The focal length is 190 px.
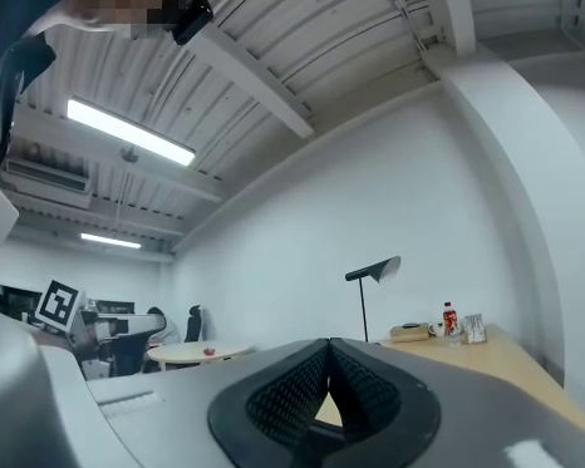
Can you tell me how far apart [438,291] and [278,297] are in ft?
4.89

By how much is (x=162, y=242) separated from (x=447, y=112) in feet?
21.76

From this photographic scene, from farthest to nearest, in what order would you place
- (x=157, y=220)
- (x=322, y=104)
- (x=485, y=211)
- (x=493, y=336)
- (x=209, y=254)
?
1. (x=157, y=220)
2. (x=209, y=254)
3. (x=322, y=104)
4. (x=485, y=211)
5. (x=493, y=336)

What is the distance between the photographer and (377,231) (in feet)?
4.43

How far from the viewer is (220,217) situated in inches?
124.22

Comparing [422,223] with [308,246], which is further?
[308,246]

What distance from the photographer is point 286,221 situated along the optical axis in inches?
80.48

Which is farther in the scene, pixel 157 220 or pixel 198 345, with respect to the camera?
pixel 157 220

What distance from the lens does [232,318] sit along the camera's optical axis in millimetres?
2431

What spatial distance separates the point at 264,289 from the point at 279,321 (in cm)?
41.0

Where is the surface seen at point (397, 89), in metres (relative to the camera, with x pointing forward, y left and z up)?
(1.364, -0.914, 1.388)

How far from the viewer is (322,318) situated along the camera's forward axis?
1.53m

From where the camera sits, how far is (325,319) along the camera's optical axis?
4.943ft

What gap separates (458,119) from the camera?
102.2 cm

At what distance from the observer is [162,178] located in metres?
2.44

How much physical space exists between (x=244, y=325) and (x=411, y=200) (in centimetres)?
229.7

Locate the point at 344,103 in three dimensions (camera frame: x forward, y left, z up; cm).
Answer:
(173.2, -49.5, 138.8)

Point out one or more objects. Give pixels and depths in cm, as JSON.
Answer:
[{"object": "table", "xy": [483, 364], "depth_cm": 36.3}]
